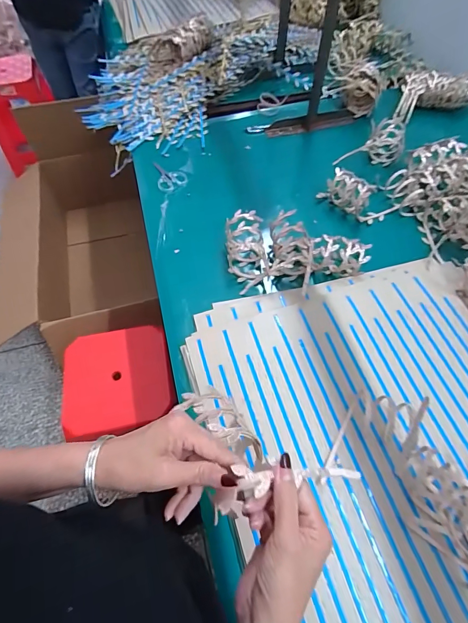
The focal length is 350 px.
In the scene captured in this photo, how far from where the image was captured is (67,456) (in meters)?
0.297

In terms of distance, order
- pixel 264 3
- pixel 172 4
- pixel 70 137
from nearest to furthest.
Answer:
pixel 264 3, pixel 172 4, pixel 70 137

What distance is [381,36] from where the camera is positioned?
41.31 inches

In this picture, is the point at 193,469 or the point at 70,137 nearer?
the point at 193,469

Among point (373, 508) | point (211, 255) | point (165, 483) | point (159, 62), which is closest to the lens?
point (165, 483)

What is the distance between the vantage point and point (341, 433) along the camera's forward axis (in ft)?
1.651

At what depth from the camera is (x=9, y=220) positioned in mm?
1722

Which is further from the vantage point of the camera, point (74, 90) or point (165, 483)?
point (74, 90)

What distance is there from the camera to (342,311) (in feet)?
1.996

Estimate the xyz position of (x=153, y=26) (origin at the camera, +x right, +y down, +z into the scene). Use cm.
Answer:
(-27.3, -97.0, 118.6)

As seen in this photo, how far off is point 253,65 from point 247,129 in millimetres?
246

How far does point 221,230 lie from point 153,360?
15.23 inches

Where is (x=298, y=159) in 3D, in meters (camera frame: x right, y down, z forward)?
(0.159, -0.373, 0.857)

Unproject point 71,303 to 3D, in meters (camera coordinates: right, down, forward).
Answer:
(-0.727, -0.037, 1.560)

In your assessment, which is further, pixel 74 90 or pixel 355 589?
pixel 74 90

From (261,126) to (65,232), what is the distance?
3.829ft

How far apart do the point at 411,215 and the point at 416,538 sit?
607mm

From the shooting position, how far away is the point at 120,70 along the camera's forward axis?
1011 mm

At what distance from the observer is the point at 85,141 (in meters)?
1.464

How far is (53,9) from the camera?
1.289m

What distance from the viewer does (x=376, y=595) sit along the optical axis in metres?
0.416

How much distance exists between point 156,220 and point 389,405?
1.890ft

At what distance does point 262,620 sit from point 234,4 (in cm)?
158.1
